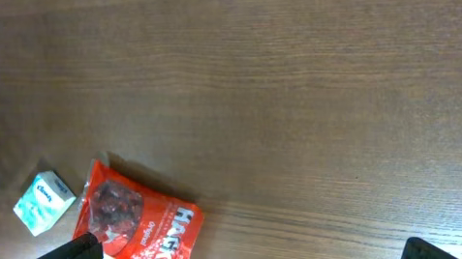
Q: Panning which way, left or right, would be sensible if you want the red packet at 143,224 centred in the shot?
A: left
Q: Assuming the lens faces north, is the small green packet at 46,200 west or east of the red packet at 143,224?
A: west
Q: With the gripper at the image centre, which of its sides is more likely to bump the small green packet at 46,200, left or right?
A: left
